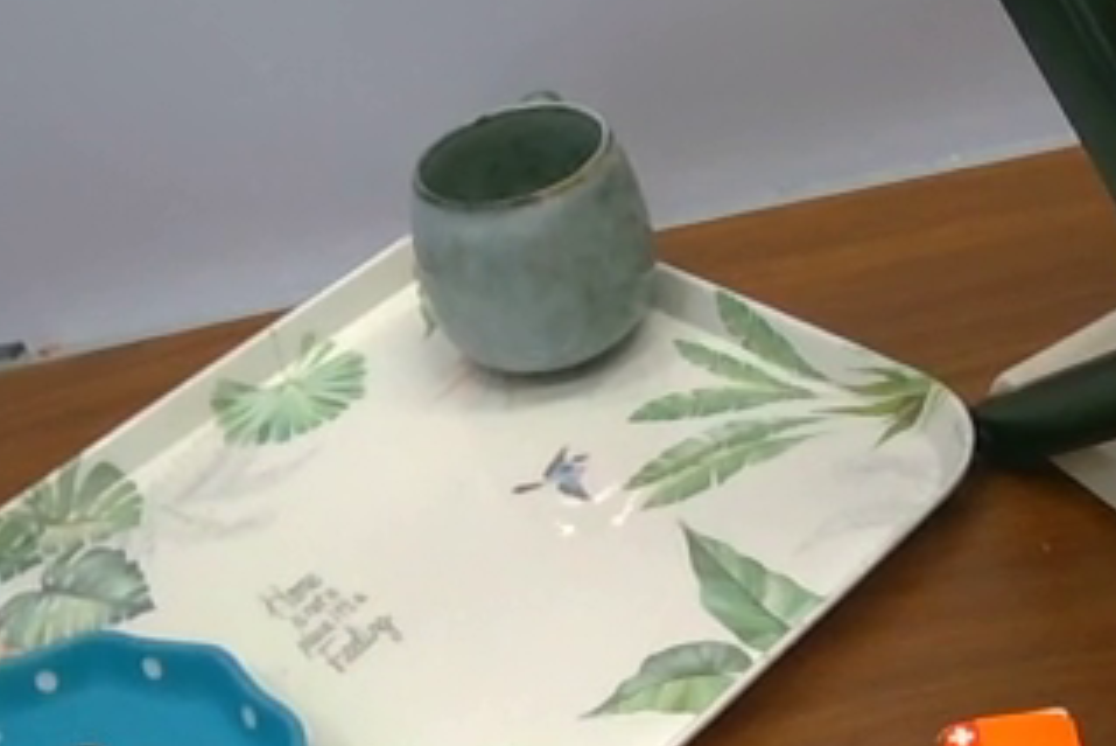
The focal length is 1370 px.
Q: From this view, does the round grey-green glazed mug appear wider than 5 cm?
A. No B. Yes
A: B
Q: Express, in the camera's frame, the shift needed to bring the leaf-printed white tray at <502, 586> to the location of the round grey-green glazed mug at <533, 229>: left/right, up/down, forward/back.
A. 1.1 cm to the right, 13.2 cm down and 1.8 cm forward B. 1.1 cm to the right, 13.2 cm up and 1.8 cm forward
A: B
